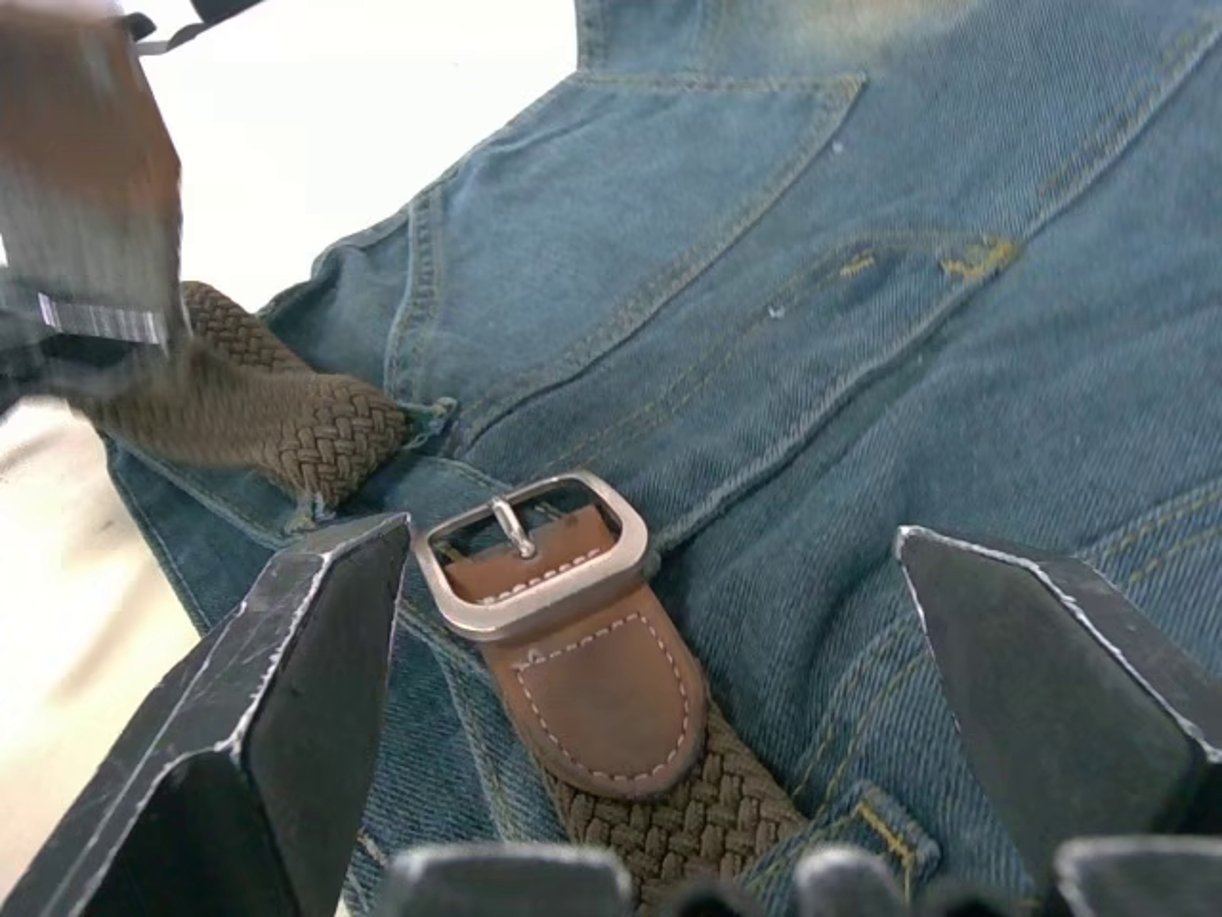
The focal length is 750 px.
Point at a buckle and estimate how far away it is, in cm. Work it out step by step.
Position in the image: (592, 581)
Edges: (435, 597), (639, 515)
Apparent size = sqrt((639 - 435)**2 + (597 - 515)**2) = 220 px
Physical size ~ 4.3 cm
Distance from the camera = focal length * physical size / apparent size = 750 * 4.3 / 220 = 14.7 cm
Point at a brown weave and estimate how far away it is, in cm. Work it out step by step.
Position in the image: (728, 812)
Edges: (600, 845), (764, 772)
Apparent size = sqrt((764 - 600)**2 + (845 - 772)**2) = 180 px
Physical size ~ 2.8 cm
Distance from the camera = focal length * physical size / apparent size = 750 * 2.8 / 180 = 11.7 cm
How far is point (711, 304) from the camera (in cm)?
21.0
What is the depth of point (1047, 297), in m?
0.174
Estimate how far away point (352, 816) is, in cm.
7.5
